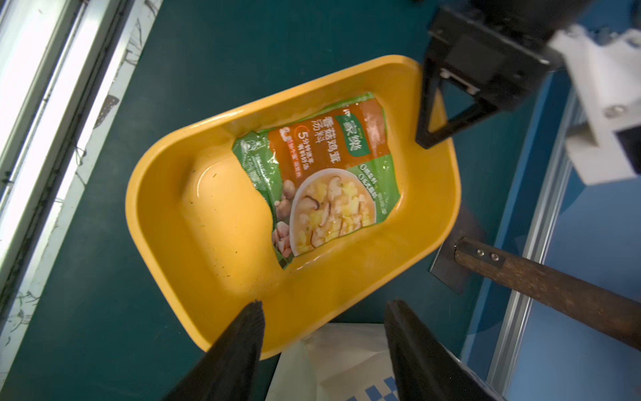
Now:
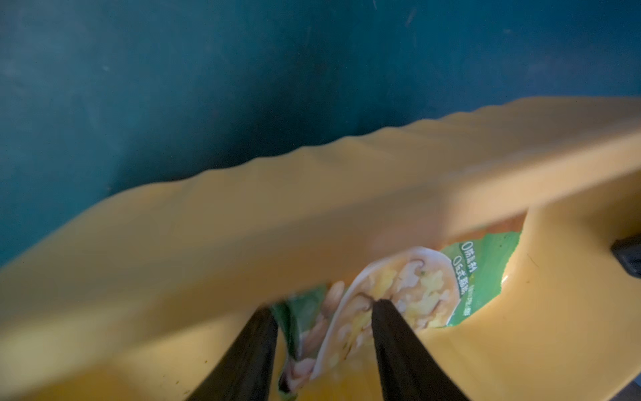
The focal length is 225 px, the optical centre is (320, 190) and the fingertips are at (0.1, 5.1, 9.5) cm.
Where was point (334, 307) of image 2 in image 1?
[291, 195]
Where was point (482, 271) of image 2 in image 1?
[381, 183]
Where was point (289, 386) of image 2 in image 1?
[279, 247]
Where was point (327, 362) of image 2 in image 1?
[297, 234]
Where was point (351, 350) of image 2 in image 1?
[314, 235]
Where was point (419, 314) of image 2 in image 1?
[351, 213]
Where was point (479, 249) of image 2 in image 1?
[372, 168]
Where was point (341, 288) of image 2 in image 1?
[292, 185]
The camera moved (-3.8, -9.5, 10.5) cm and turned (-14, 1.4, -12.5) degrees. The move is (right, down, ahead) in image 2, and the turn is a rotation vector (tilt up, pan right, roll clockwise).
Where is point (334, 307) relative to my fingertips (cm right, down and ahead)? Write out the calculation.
Same point in image 1: (291, 195)
Lens distortion: small
Without the rotation = (291, 195) rotated by (14, -1.4, 12.5) degrees = (290, 132)
Disparity in y = 132 − 307 = -175 px
Pixels from centre = 132 − 190 = -58 px
Depth = (focal length × move down − pixels from centre × move ahead) ÷ disparity = (225 × (-9.5) − (-58) × 10.5) ÷ (-175) = (-2137.5 − (-609)) ÷ (-175) = -1528.5 ÷ (-175) = 8.7 cm
Right of the camera ≈ 0.5 cm
Down from the camera ≈ 4.2 cm
From the fingertips = (right, down, depth) − fingertips = (0.5, 4.2, 8.7) − (0.1, 5.1, 9.5) = (0.4, -0.9, -0.8) cm
Between the fingers? maybe
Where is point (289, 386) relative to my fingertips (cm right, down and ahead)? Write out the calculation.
Same point in image 1: (279, 247)
Lens distortion: small
Without the rotation = (279, 247) rotated by (14, -1.4, 12.5) degrees = (269, 181)
Disparity in y = 181 − 386 = -205 px
Pixels from centre = 181 − 190 = -9 px
Depth = (focal length × move down − pixels from centre × move ahead) ÷ disparity = (225 × (-9.5) − (-9) × 10.5) ÷ (-205) = (-2137.5 − (-94.5)) ÷ (-205) = -2043 ÷ (-205) = 10.0 cm
Right of the camera ≈ -1.4 cm
Down from the camera ≈ 8.2 cm
From the fingertips = (right, down, depth) − fingertips = (-1.4, 8.2, 10.0) − (0.1, 5.1, 9.5) = (-1.5, 3.1, 0.5) cm
Between the fingers? no
